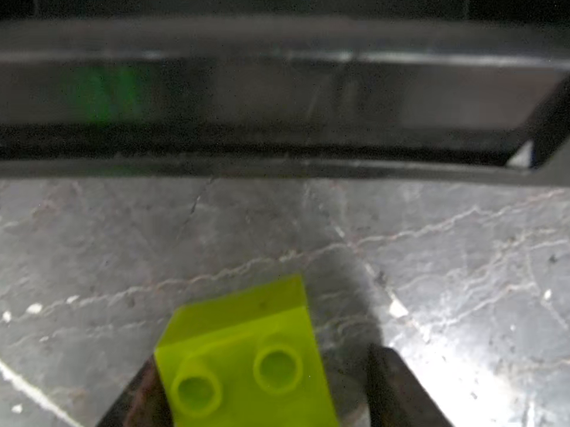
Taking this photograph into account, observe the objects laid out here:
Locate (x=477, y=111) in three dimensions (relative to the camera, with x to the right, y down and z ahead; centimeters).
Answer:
(2.6, -1.3, 5.4)

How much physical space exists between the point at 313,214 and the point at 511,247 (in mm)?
48

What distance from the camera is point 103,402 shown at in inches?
4.13

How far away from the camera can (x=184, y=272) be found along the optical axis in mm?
98

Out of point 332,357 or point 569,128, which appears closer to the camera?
point 569,128

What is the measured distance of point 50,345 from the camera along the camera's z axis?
102 millimetres

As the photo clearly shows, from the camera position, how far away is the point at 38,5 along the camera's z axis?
8.1 centimetres

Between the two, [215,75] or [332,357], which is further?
[332,357]

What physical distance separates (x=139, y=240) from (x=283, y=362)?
0.044 meters

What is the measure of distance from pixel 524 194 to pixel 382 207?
0.034 meters

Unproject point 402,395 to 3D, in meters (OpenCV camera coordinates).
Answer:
(0.022, 0.032, 0.082)

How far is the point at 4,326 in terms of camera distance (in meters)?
0.101

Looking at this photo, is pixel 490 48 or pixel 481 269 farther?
pixel 481 269

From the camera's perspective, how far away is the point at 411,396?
0.082 metres

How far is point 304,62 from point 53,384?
0.330 ft

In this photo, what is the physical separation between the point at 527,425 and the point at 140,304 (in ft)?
0.329

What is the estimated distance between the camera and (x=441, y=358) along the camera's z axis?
104mm

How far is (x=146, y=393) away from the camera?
0.281ft

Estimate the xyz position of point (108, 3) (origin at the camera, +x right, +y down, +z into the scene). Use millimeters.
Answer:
(-40, -44, 82)

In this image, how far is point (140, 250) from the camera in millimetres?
97

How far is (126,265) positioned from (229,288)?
0.084 feet
